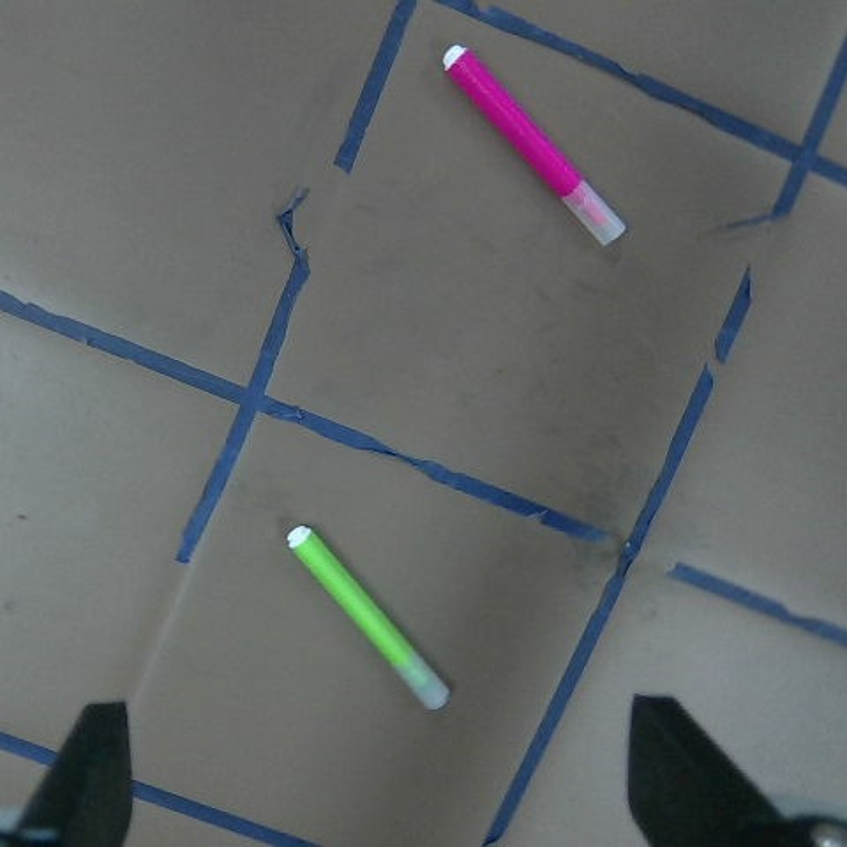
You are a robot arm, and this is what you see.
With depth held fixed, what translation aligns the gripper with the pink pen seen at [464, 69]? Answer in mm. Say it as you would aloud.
sixty-six millimetres to the right and two hundred nineteen millimetres up
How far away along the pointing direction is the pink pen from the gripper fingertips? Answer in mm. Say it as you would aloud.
two hundred ninety millimetres
